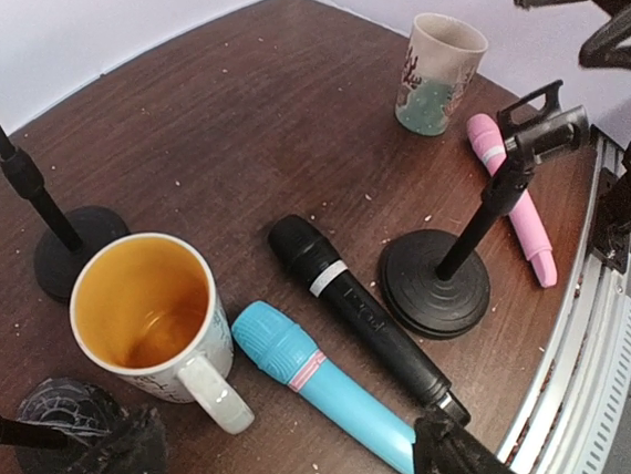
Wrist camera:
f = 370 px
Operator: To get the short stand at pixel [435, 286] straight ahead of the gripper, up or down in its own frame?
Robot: Down.
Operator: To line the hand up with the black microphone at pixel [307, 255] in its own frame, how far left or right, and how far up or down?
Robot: Right by 1.4 cm; down by 5.4 cm.
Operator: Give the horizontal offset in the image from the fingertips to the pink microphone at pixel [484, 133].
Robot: Right by 24.3 cm.
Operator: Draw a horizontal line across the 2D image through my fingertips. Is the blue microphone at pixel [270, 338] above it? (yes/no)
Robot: Yes.
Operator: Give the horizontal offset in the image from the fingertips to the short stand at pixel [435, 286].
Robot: Right by 13.1 cm.
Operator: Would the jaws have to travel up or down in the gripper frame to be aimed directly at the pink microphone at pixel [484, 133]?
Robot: Up.
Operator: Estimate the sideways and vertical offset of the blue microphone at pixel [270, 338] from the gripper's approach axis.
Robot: Left by 1.4 cm; down by 8.9 cm.
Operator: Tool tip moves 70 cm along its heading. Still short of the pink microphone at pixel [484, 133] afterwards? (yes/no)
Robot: No.
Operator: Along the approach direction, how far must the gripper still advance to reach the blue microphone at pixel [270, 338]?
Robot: 14.6 cm.
